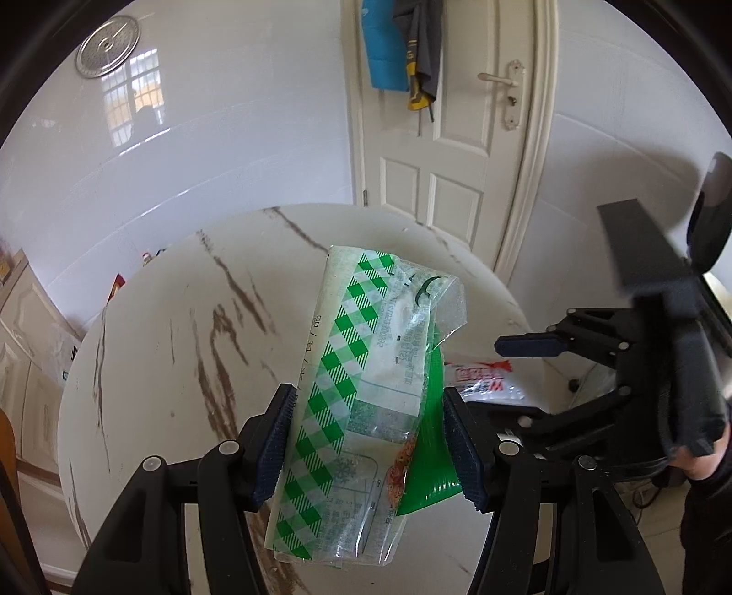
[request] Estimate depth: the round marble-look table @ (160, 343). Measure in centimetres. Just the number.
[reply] 25.5
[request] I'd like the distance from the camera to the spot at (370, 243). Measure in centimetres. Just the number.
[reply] 35.7
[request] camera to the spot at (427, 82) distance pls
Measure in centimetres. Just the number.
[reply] 70.4
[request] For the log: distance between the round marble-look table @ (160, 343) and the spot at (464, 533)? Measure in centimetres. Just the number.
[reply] 32.6
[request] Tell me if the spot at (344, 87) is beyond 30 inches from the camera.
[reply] yes
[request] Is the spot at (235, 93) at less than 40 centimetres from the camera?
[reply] no
